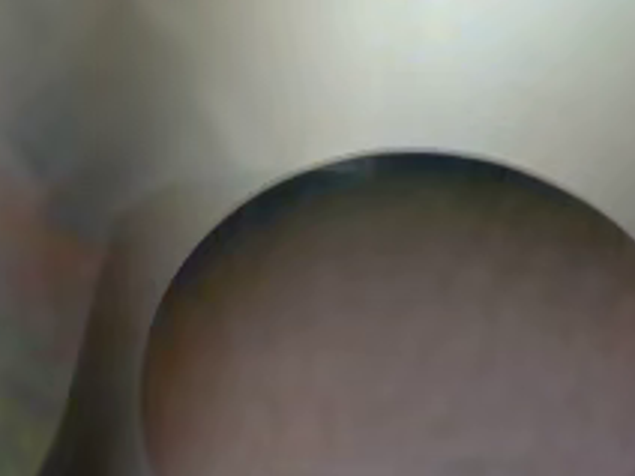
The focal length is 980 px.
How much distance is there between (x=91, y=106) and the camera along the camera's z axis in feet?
0.252

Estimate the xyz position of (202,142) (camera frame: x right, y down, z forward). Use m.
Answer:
(-0.008, -0.007, 0.075)

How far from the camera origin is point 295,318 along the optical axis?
78 millimetres

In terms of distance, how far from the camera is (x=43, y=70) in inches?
3.02

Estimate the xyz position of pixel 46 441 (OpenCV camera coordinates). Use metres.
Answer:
(-0.022, 0.017, 0.084)

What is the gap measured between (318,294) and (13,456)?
30 mm

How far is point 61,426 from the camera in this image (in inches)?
3.28

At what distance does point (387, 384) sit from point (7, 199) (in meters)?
0.033

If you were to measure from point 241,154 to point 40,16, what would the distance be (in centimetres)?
1.7

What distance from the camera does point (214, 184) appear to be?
0.249ft

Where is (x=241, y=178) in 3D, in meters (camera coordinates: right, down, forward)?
(-0.005, -0.004, 0.076)

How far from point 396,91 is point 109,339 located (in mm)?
30

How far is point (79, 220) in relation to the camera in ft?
0.259

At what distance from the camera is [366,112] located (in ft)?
0.238

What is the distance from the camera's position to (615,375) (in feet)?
0.243

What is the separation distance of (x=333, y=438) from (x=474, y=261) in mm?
19

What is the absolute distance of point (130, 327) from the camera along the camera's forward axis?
0.080 meters
